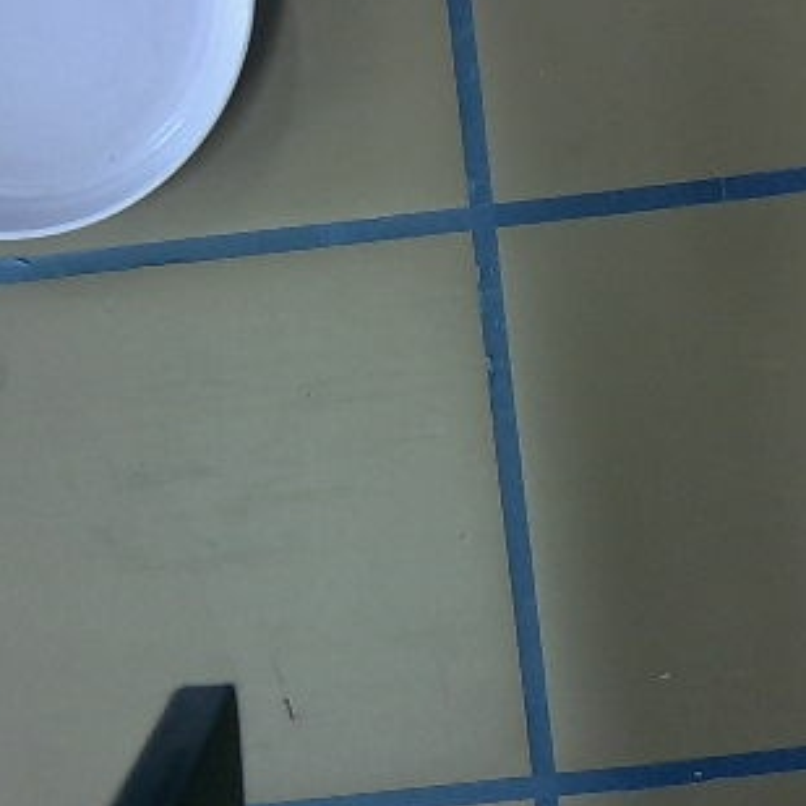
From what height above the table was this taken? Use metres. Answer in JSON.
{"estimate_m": 0.488}
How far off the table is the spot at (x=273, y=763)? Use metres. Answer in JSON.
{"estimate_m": 0.000}
